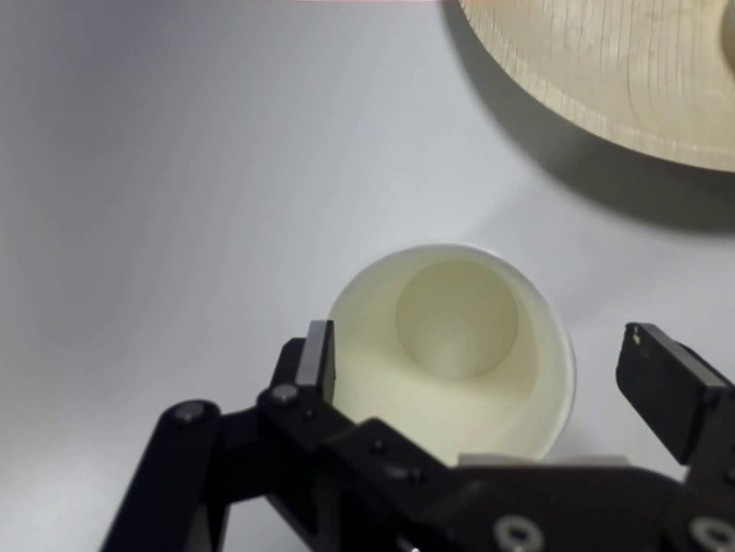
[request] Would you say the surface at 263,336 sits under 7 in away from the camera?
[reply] No.
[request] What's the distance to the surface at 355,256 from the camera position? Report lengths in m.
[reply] Approx. 0.252 m.
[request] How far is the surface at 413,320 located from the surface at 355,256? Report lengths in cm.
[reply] Approx. 4.2 cm.
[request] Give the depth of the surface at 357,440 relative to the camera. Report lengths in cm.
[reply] Approx. 9.2 cm.
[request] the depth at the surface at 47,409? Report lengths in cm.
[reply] Approx. 30.2 cm.
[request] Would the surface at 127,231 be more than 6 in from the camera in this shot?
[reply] Yes.
